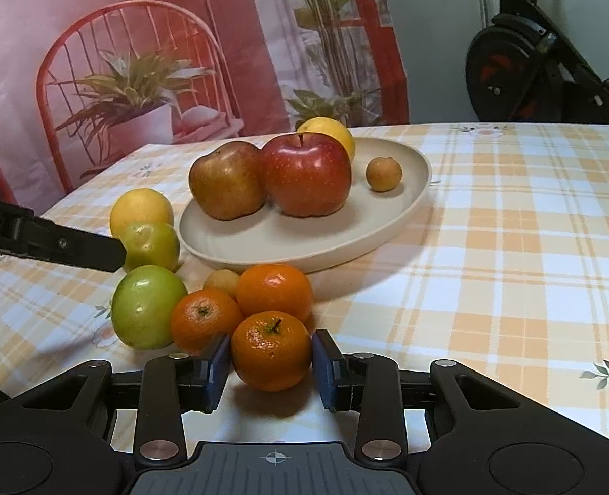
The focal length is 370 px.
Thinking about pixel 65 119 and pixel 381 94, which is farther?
pixel 381 94

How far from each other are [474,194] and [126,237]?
0.259 metres

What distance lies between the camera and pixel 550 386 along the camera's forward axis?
0.128 metres

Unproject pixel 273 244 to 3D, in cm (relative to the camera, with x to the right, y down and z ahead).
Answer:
(-2.2, -0.2, 26.8)

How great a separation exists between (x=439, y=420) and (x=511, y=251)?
16.5 centimetres

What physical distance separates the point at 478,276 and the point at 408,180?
11.3 centimetres

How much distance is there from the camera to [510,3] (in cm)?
90.3

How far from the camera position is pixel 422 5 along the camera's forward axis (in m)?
1.192

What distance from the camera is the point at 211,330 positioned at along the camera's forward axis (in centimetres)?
17.5

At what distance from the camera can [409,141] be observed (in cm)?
38.6

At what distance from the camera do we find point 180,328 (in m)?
0.180

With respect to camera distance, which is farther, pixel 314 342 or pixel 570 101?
pixel 570 101

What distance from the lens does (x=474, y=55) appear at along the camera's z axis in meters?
1.183

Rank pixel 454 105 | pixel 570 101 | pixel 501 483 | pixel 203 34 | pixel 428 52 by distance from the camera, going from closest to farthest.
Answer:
1. pixel 501 483
2. pixel 203 34
3. pixel 570 101
4. pixel 428 52
5. pixel 454 105

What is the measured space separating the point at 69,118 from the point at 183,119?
24.9 cm

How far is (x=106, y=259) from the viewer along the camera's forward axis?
176 mm

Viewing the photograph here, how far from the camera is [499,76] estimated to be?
43.49 inches

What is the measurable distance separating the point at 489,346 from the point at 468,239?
0.289 feet

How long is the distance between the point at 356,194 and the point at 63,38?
0.679 meters

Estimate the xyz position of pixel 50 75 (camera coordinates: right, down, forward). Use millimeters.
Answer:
(-495, -348, 569)

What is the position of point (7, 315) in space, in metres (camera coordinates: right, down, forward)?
(-0.286, 0.067, 0.279)

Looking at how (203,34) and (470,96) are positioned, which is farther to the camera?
(470,96)

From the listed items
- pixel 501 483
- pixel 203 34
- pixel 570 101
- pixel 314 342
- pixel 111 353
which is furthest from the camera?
pixel 570 101
